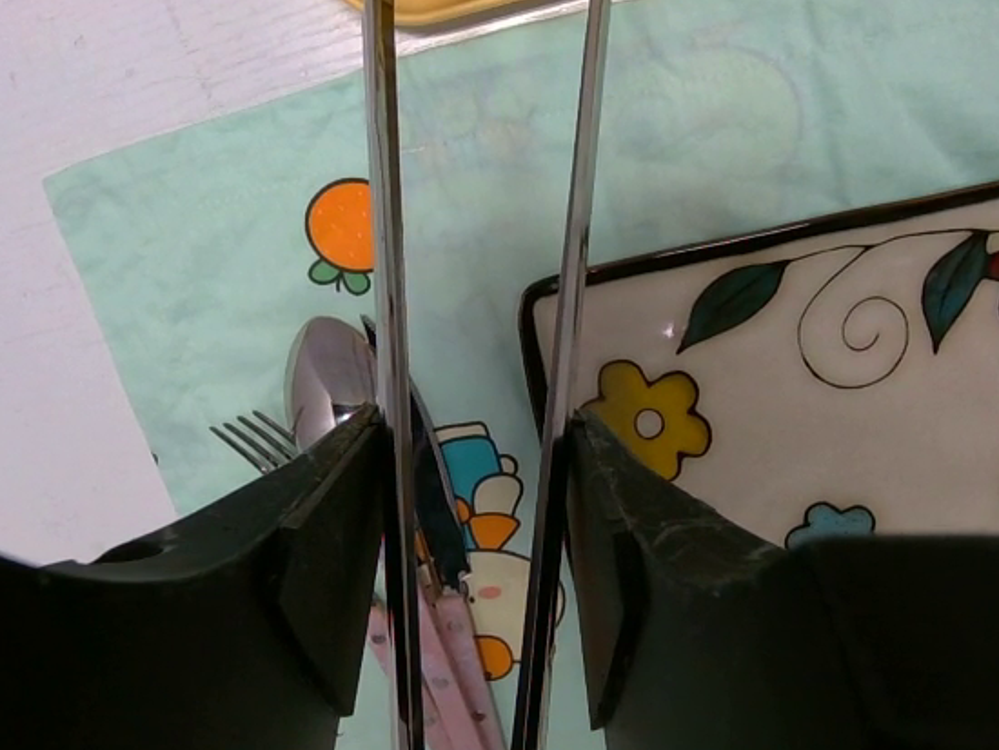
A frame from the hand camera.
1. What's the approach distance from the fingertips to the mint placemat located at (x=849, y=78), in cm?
About 12.7 centimeters.
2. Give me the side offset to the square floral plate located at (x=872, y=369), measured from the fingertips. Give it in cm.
13.2 centimeters to the right, more or less.
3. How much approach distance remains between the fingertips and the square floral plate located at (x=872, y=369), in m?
0.067 meters ahead.
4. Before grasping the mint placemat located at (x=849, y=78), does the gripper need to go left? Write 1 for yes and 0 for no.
0
